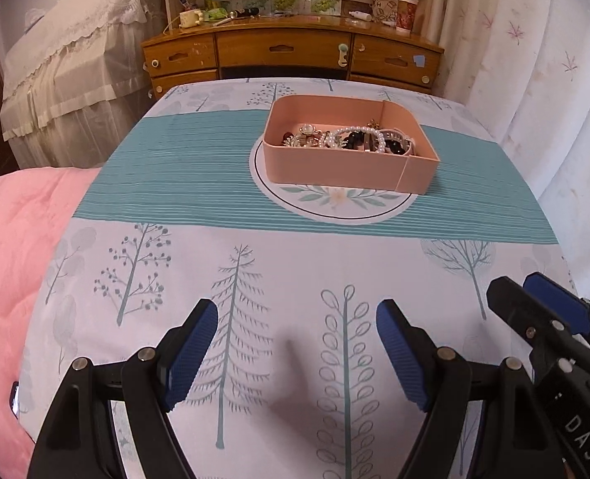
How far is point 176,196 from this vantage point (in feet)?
0.820

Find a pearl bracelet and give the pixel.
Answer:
(361, 130)

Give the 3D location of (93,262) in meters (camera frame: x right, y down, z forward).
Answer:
(-0.207, 0.026, 0.201)

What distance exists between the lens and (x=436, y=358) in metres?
0.071

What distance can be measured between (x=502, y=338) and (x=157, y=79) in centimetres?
127.6

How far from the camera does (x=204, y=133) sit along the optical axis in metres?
0.322

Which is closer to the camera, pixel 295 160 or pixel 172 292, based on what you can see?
pixel 172 292

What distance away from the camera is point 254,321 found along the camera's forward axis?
0.589 feet

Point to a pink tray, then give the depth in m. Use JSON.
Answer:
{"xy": [348, 169], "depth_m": 0.238}

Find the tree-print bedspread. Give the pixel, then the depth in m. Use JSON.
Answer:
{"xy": [263, 269], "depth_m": 0.204}

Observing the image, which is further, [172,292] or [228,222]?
[228,222]

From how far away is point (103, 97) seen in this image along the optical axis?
75.7 centimetres

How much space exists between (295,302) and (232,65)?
0.960 m

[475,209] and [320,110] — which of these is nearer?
[475,209]

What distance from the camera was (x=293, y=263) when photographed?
0.207 m

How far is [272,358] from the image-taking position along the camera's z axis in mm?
163

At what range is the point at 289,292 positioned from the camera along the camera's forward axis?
193mm

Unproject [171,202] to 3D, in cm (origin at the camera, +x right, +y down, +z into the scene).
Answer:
(-13.0, -3.8, 24.6)

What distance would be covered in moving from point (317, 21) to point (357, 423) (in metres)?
1.074

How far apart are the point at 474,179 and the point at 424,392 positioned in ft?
1.072
